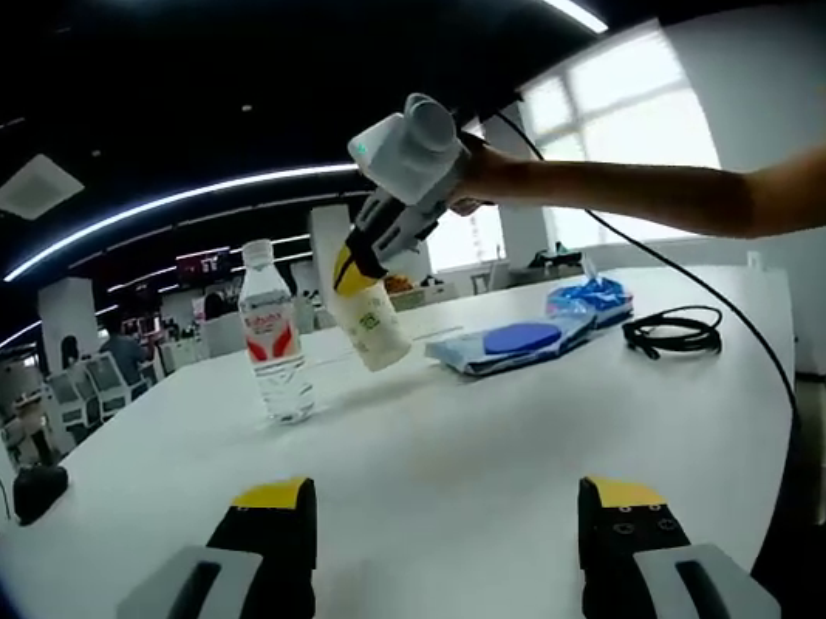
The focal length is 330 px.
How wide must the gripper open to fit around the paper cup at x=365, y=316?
0.058 m, roughly.
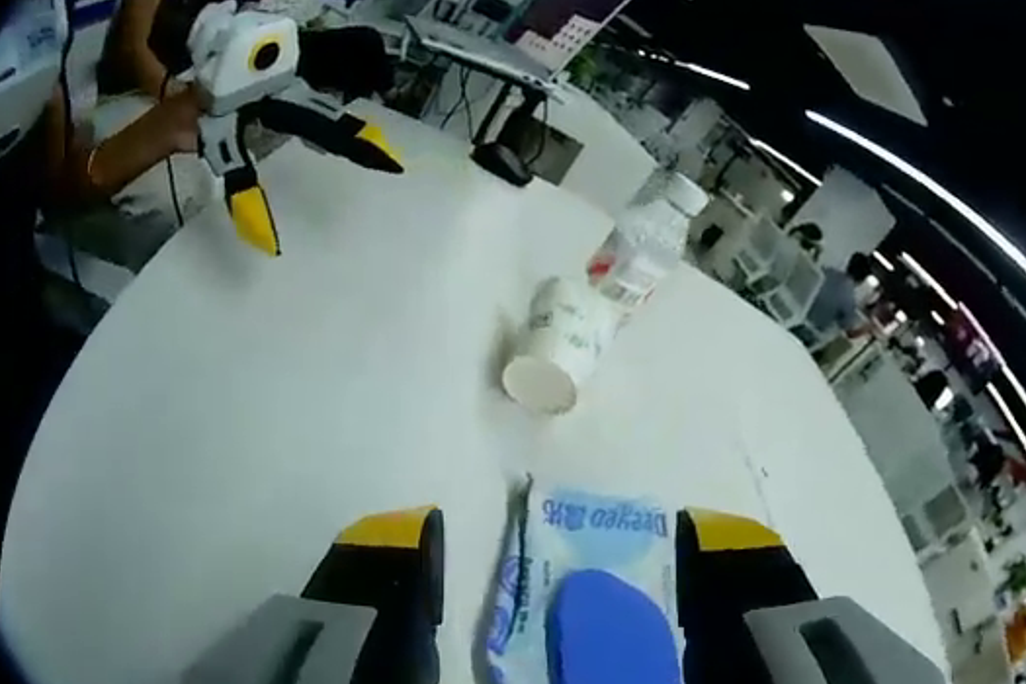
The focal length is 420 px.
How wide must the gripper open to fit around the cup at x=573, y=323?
0.055 m, roughly.
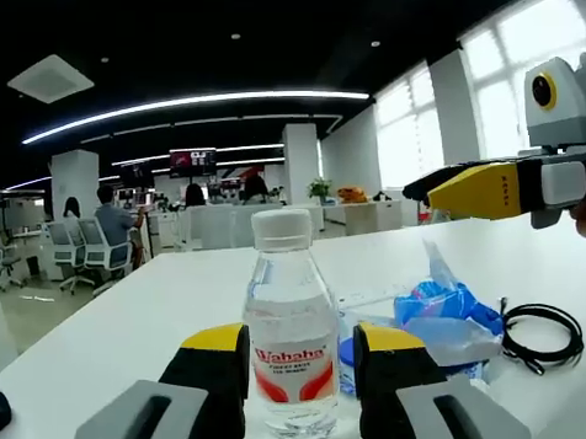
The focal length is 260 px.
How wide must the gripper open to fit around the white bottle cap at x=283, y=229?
0.021 m, roughly.
